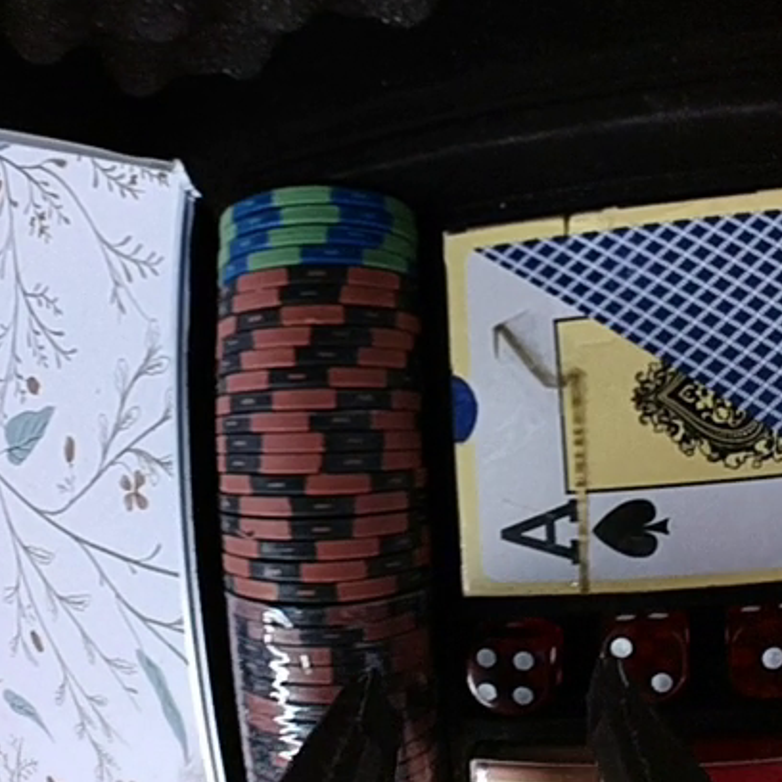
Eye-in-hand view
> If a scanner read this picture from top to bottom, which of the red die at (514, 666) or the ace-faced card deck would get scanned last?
The red die
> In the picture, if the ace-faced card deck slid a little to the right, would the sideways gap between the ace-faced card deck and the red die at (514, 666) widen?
Yes
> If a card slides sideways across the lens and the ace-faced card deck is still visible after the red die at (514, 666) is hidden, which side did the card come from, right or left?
Left
